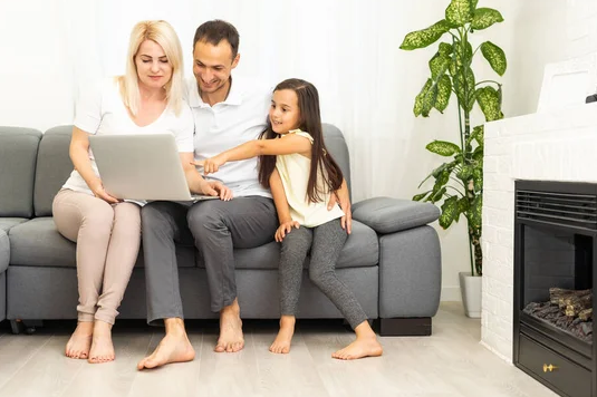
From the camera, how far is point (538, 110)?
8.10ft

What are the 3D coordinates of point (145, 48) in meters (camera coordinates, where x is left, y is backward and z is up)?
(0.54, -2.55, 0.53)

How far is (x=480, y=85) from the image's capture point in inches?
143

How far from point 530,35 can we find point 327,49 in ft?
3.12

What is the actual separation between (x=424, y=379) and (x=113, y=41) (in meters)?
2.19

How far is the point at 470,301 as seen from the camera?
3.20 m

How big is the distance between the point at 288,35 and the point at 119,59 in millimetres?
816

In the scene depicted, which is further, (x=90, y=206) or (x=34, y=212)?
(x=34, y=212)

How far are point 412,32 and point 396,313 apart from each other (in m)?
1.24

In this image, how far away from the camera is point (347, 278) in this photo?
2.74 m

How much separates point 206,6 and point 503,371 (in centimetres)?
218

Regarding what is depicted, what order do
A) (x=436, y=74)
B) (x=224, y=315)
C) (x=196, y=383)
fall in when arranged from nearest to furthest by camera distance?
1. (x=196, y=383)
2. (x=224, y=315)
3. (x=436, y=74)

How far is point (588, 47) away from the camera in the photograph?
8.95ft

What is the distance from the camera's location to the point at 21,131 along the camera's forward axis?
3.26 m

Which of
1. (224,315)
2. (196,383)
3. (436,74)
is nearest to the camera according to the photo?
(196,383)

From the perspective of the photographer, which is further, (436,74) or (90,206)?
(436,74)

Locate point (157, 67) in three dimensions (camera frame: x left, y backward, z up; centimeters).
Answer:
(50, -258, 47)

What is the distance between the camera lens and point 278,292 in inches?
107

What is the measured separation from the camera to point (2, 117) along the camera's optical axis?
11.3 feet

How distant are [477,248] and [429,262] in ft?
1.87

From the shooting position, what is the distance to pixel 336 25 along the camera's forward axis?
3.54 metres

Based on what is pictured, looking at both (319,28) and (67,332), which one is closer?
(67,332)

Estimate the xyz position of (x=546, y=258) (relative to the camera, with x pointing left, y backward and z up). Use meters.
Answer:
(-0.80, -2.33, -0.19)
